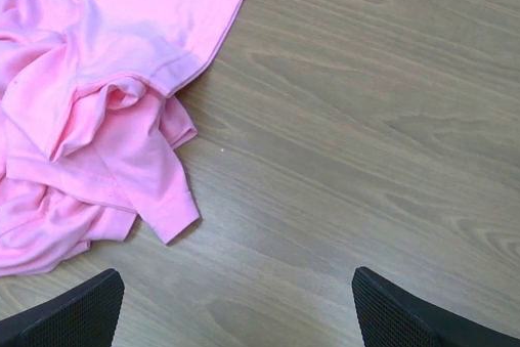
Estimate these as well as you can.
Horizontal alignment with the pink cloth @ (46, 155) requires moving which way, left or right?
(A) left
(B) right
A
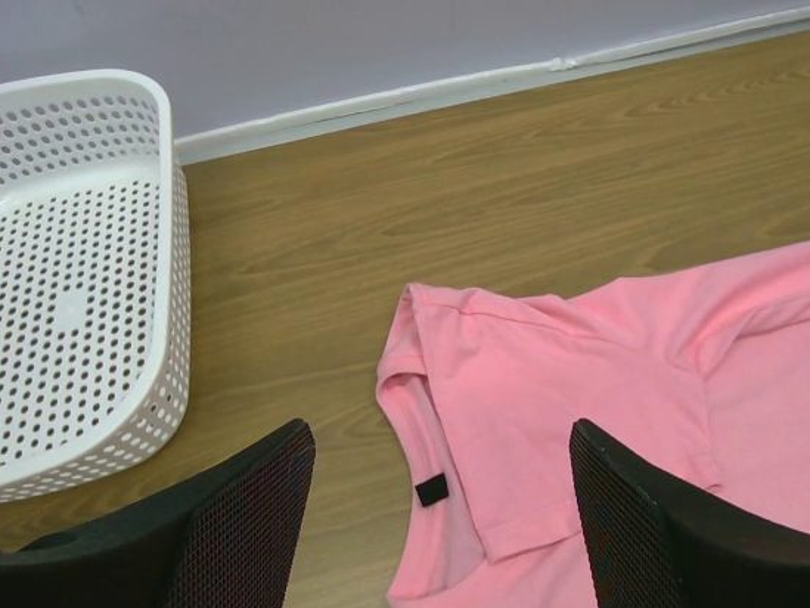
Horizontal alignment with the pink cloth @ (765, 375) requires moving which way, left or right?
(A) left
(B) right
B
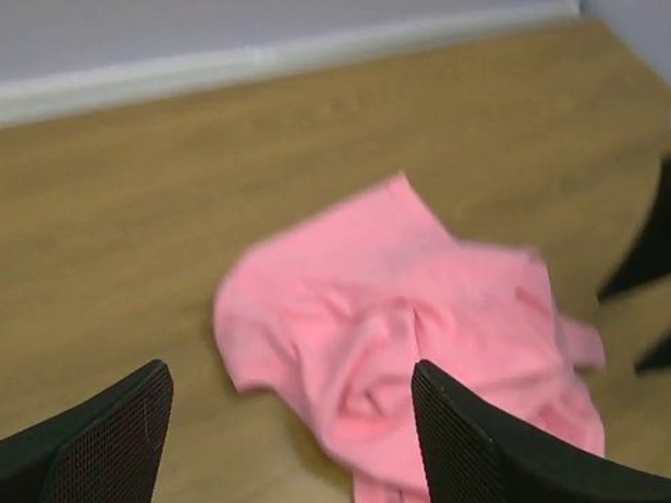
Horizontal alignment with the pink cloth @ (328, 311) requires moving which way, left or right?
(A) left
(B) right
B
